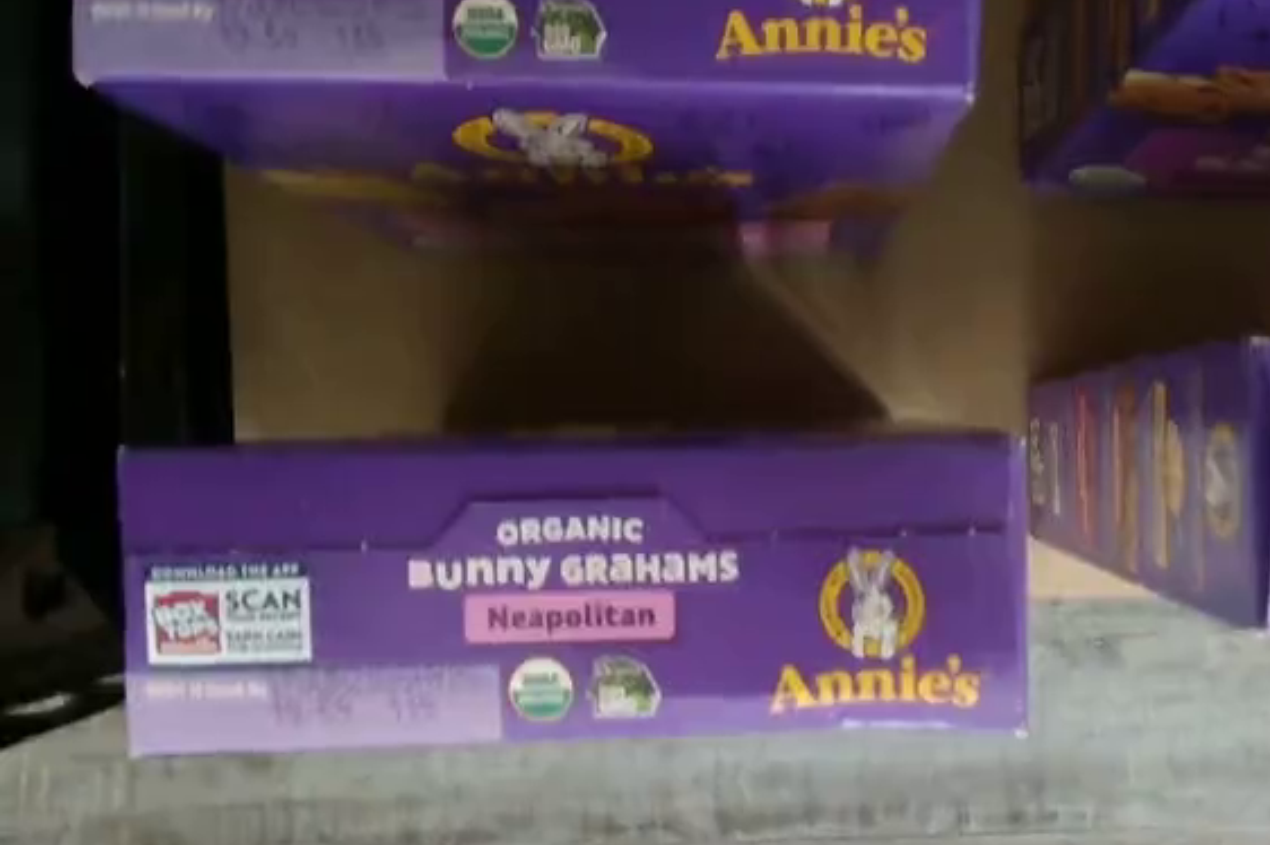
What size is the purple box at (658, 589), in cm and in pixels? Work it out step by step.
True size ≈ 13.4 cm
Opposite edges: (127, 601), (1024, 582)
Size in the image = √((1024 - 127)² + (601 - 582)²) = 897 px
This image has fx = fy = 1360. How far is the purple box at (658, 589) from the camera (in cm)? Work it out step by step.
Depth = focal length · true size / size in the image = 1360 · 13.4 / 897 = 20.3 cm
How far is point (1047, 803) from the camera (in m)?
0.468
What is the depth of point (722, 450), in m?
0.203
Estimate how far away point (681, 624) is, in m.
0.202
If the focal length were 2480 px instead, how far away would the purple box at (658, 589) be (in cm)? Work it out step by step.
Depth = focal length · true size / size in the image = 2480 · 13.4 / 897 = 37.0 cm
